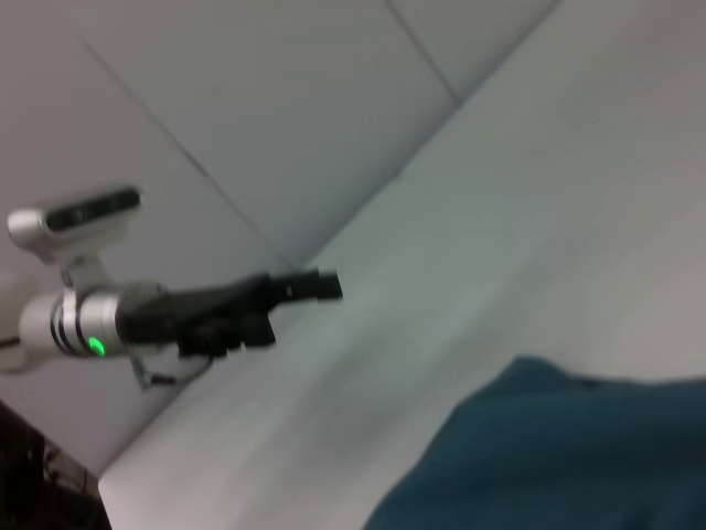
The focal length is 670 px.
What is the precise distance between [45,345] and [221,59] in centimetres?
52.8

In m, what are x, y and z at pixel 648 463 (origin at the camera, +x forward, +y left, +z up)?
(0.329, -0.141, -0.094)

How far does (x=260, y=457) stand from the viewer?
624 millimetres

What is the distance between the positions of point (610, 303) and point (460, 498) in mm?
172

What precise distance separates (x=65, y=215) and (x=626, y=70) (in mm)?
627

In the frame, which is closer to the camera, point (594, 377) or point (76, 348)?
point (594, 377)

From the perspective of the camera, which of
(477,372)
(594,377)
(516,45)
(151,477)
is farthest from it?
(516,45)

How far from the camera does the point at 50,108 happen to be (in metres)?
0.842

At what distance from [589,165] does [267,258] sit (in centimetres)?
50.5

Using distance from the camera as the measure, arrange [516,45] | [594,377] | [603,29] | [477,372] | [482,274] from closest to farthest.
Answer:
[594,377] → [477,372] → [482,274] → [603,29] → [516,45]

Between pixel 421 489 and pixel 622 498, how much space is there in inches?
4.85

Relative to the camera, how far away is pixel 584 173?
641 millimetres

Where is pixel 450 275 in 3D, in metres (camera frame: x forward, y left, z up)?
(0.656, -0.090, -0.006)

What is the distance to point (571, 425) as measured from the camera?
0.367 metres

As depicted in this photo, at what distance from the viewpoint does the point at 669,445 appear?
1.072 feet

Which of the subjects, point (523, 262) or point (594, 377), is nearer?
point (594, 377)

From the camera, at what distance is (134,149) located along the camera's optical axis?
894 mm

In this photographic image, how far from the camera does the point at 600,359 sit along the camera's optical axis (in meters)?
0.419

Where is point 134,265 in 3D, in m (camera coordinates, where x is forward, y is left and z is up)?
(0.902, 0.302, 0.005)

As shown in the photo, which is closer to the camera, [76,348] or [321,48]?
[76,348]

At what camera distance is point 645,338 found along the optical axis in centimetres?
40.8

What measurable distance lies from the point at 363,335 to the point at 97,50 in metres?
0.522

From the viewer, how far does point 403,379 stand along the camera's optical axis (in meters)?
0.561
